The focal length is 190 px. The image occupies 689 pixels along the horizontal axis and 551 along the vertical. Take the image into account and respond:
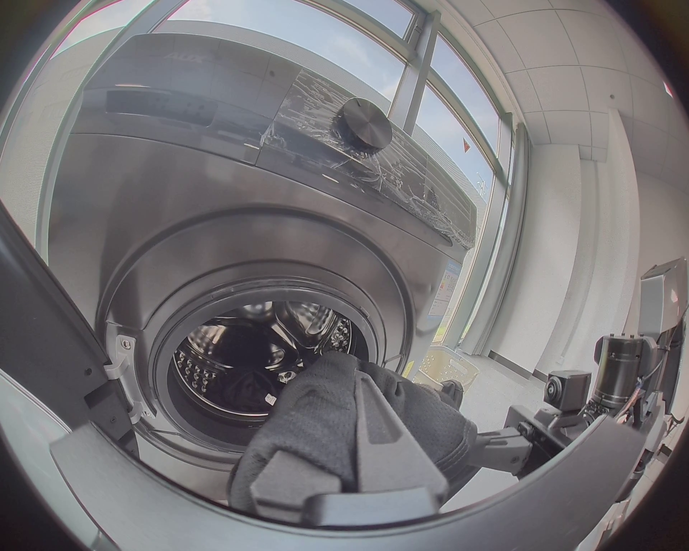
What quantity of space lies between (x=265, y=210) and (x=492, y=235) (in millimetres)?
2204

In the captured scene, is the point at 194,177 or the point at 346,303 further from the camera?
the point at 346,303

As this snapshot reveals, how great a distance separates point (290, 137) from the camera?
0.129 meters

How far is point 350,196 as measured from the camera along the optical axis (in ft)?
0.573

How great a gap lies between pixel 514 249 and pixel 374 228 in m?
2.281

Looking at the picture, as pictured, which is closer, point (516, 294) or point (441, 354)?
point (441, 354)

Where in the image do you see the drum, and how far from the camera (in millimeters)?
[251,358], 486 millimeters

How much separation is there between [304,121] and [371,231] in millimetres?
126

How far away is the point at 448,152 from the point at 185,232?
161.7 cm

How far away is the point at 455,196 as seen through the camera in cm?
26.2

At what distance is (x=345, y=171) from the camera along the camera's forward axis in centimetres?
16.3

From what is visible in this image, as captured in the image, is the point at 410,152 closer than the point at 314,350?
Yes

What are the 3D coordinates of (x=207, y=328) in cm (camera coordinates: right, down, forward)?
(-36.0, 14.1, 41.0)

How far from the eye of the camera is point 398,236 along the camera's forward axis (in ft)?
0.724

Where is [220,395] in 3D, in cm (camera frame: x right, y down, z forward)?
(-27.8, 26.9, 32.1)

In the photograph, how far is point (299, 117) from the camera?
12.5 centimetres

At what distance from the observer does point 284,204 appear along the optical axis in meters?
0.151

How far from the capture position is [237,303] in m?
0.158
